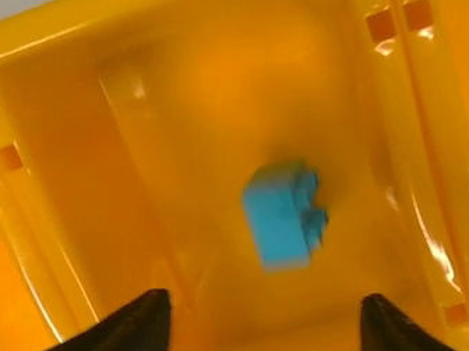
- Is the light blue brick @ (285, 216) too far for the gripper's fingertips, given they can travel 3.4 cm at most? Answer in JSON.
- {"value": true}
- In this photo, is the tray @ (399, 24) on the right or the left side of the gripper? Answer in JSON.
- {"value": "right"}
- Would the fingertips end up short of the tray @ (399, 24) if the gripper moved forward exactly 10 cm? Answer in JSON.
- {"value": false}
